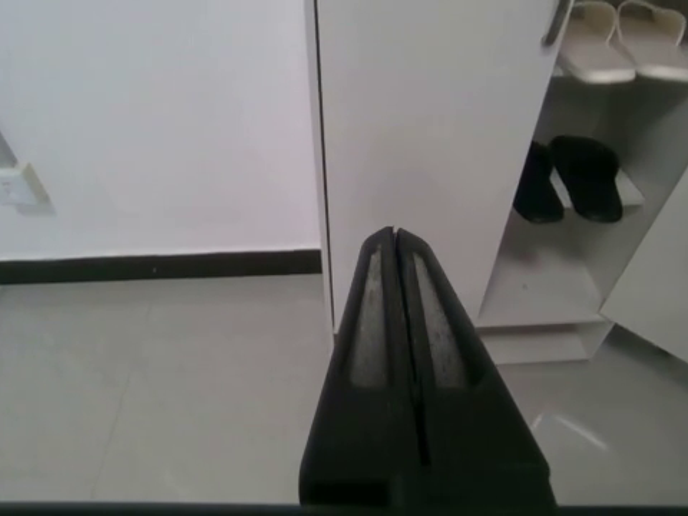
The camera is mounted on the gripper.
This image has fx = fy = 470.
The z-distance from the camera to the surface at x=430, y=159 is 534 mm.
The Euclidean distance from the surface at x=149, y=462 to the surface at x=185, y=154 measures 515 mm.
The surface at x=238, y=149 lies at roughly 823 mm from the camera.
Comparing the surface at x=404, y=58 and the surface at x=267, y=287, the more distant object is the surface at x=267, y=287.
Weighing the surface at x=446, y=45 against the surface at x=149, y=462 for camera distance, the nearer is the surface at x=446, y=45.
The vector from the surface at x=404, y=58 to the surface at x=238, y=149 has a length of 443 mm.
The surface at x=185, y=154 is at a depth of 826 mm.
